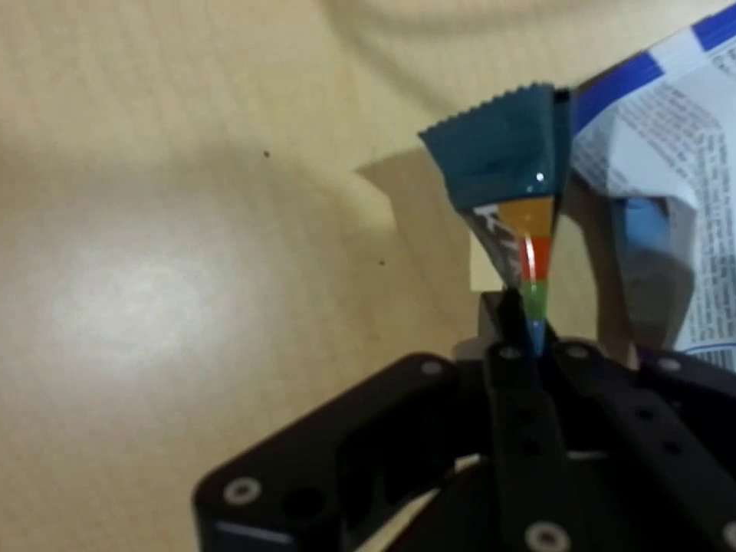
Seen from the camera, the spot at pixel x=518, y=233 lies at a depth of 0.13 m.
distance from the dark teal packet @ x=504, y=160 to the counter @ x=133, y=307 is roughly 0.14 m
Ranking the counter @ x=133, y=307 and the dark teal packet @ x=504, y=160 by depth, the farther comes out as the counter.
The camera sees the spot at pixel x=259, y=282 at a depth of 0.20 m.
